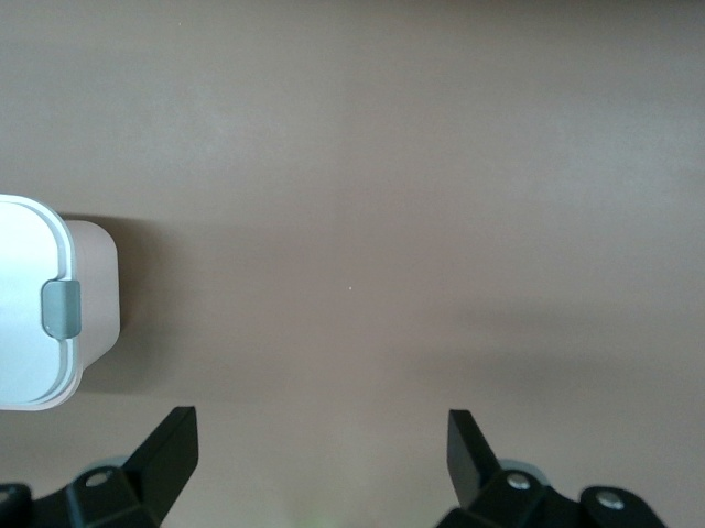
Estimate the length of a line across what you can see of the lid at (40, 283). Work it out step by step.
Actual span ≈ 23.6 cm
Edges: (40, 204), (40, 408)
Apparent span = 408 − 204 = 204 px
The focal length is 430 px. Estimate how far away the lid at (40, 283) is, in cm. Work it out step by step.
Depth = focal length × actual span / apparent span = 430 × 23.6 / 204 = 49.7 cm
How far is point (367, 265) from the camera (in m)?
0.604
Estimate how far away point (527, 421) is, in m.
0.639
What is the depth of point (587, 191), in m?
0.583
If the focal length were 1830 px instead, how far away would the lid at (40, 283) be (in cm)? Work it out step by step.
Depth = focal length × actual span / apparent span = 1830 × 23.6 / 204 = 211.7 cm
